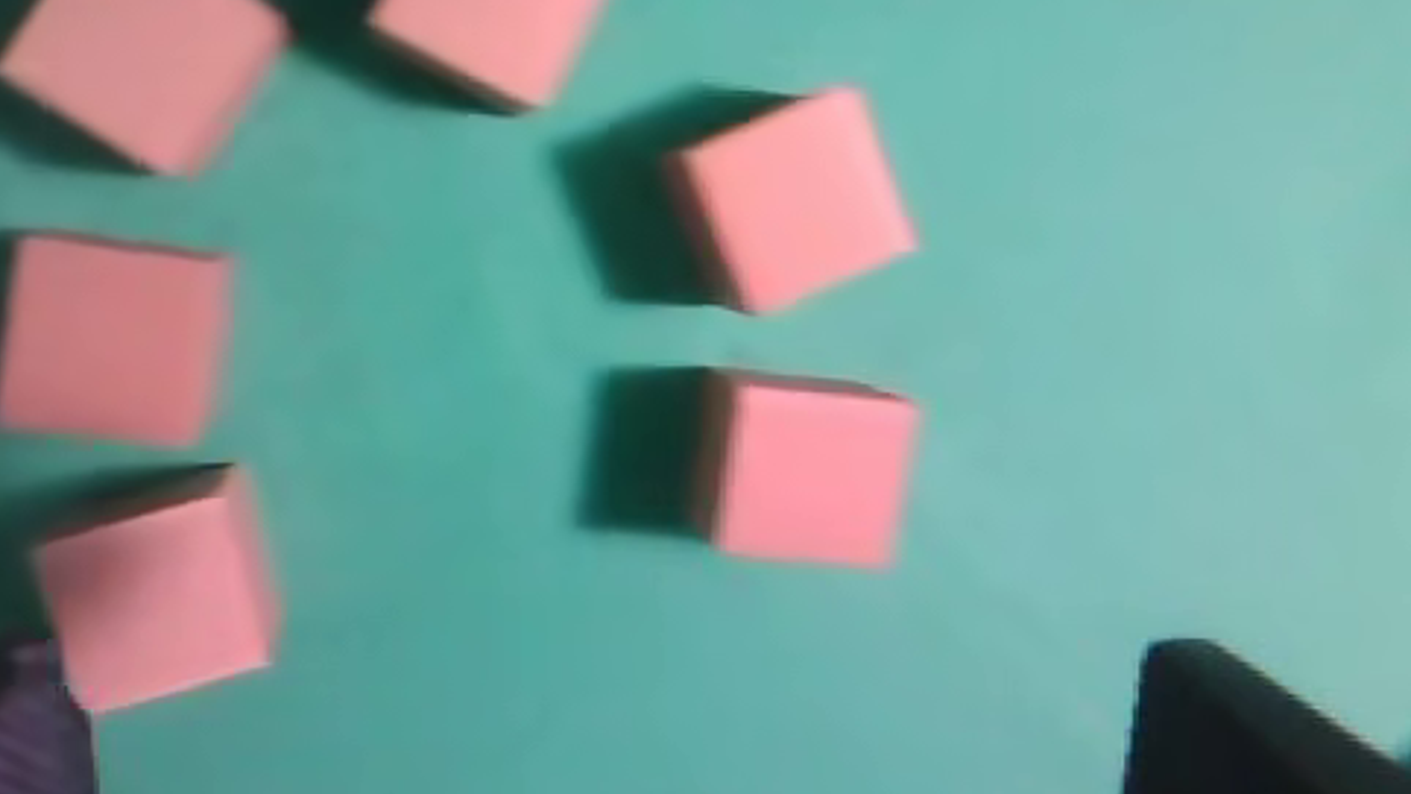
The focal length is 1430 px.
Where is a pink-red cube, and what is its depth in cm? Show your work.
Location: (118, 326)
Edges: (101, 435), (127, 243)
Size in the image = √((127 − 101)² + (435 − 243)²) = 194 px
True size ≈ 3.0 cm
Depth = focal length × true size ÷ size in the image = 1430 × 3.0 ÷ 194 = 22.1 cm
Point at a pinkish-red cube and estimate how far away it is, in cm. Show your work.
Location: (156, 584)
Edges: (134, 499), (187, 685)
Size in the image = √((187 − 134)² + (685 − 499)²) = 193 px
True size ≈ 3.1 cm
Depth = focal length × true size ÷ size in the image = 1430 × 3.1 ÷ 193 = 23.0 cm
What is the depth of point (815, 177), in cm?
24.3
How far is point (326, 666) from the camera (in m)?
0.265
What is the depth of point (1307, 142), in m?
0.287
